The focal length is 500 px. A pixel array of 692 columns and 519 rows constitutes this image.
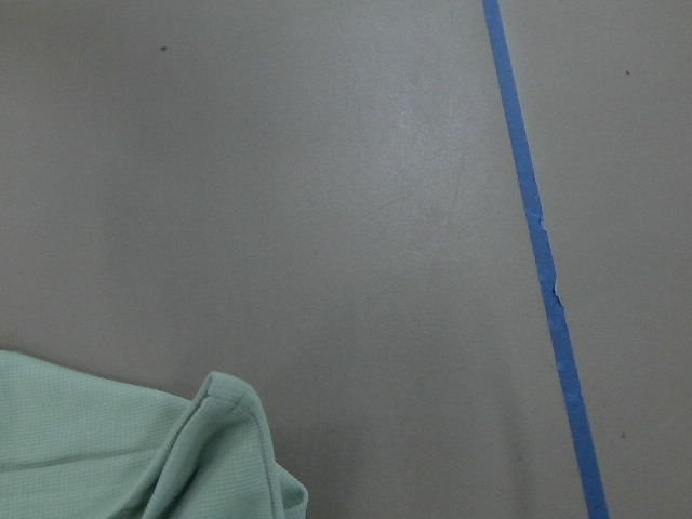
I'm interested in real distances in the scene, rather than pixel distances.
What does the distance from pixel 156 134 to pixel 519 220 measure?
22.7 centimetres

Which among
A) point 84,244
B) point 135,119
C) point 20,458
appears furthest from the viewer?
point 135,119

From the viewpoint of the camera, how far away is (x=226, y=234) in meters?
0.29

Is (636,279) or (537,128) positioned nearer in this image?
(636,279)

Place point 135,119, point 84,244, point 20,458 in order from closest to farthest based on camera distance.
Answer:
point 20,458 < point 84,244 < point 135,119

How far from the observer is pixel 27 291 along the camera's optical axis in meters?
0.29

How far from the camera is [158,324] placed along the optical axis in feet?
0.92

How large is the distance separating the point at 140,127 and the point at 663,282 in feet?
1.06

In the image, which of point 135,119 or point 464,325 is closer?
point 464,325

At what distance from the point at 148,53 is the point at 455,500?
32.5 centimetres

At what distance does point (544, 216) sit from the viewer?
291 mm

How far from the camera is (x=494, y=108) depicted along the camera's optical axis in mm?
310

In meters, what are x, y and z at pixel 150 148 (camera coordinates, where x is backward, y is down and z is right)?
(-0.309, -0.068, -0.121)

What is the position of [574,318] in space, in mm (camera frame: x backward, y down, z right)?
(-275, 33, 125)

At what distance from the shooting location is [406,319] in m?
0.28

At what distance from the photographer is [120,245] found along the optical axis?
293 millimetres

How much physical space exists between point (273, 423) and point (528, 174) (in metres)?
0.20

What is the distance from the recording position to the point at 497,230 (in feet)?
0.95

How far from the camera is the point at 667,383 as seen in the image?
26.5 centimetres

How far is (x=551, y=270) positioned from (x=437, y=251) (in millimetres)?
65

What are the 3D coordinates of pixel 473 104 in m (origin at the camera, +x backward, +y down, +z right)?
(-0.311, -0.095, 0.078)

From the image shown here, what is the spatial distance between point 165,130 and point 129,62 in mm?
58

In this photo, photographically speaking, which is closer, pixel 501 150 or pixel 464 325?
pixel 464 325
